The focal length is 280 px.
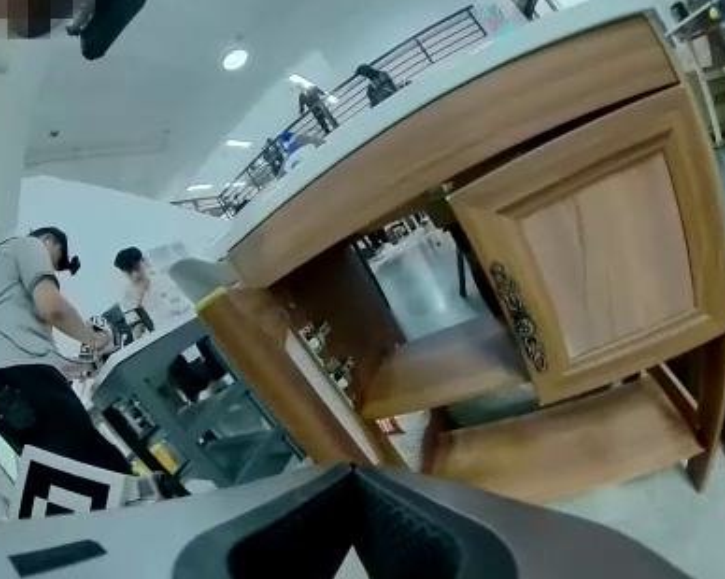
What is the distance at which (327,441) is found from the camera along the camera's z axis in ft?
1.104

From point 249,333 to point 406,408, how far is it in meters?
0.257

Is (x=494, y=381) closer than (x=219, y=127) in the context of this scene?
Yes

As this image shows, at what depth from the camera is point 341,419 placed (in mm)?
380

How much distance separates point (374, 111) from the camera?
0.257 m

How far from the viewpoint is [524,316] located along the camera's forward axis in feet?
0.891

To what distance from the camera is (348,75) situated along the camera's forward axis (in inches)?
217.41

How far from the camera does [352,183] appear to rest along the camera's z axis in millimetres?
291

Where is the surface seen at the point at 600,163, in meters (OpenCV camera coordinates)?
(0.217, -0.123, 0.209)

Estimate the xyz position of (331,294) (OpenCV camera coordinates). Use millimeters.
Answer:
(-58, 8, 529)

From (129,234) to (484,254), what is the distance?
4.501 metres

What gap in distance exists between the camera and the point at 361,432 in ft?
1.354

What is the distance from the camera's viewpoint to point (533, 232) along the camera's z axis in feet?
0.826

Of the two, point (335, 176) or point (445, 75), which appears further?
point (335, 176)

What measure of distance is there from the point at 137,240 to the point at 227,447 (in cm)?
361.7

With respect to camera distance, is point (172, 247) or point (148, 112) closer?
point (172, 247)

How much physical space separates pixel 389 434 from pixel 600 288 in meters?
0.448

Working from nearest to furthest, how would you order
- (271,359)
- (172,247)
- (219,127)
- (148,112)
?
(271,359)
(172,247)
(148,112)
(219,127)

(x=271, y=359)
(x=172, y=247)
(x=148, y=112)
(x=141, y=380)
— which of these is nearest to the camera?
(x=271, y=359)

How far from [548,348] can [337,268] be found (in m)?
0.434

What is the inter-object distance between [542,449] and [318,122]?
700.8cm

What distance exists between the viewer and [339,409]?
0.387 meters

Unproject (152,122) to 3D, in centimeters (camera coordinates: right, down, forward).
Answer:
(-448.8, -379.0, 494.7)
